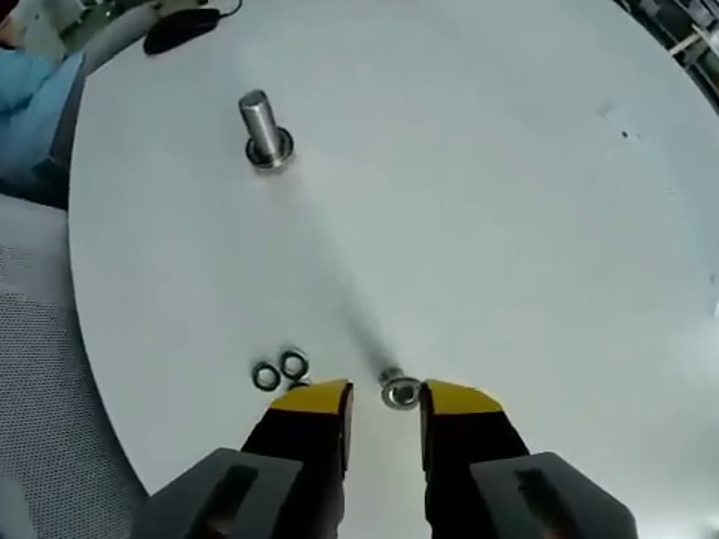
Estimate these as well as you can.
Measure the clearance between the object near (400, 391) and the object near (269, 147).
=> about 6.2 inches
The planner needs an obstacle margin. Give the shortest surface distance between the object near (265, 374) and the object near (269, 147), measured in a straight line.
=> about 5.2 inches
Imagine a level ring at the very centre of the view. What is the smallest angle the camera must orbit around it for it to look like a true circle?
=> about 14 degrees
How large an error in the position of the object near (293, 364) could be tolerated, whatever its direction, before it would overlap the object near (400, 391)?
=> about 1.8 inches
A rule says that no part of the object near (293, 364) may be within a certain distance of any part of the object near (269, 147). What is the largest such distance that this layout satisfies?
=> about 5.0 inches
